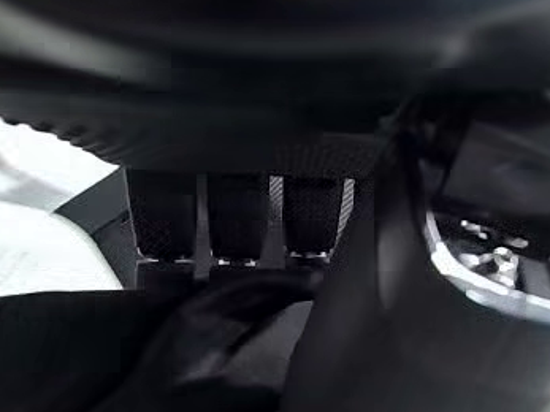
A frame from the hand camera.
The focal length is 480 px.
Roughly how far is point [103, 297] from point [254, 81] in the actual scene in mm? 61
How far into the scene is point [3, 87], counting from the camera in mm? 67
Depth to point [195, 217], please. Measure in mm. 132
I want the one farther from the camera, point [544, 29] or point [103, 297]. point [103, 297]
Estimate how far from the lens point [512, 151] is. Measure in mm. 62
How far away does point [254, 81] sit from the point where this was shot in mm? 64
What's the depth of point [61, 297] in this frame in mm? 97
